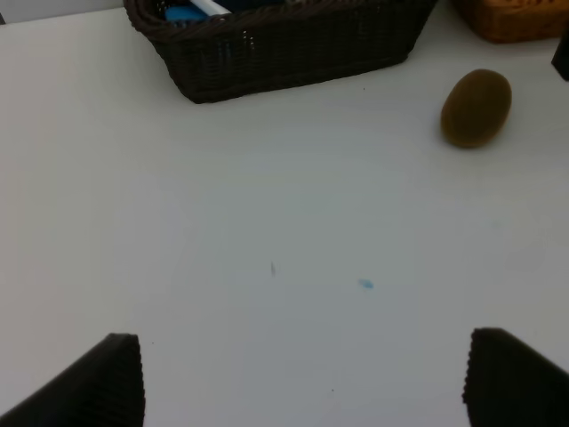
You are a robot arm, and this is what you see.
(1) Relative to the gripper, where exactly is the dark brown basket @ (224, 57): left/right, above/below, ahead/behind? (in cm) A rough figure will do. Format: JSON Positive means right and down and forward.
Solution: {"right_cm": -6, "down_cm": -2, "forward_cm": 39}
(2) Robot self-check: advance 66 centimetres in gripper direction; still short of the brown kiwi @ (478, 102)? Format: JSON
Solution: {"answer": false}
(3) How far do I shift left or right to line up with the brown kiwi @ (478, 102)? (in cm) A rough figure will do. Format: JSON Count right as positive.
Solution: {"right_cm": 16}
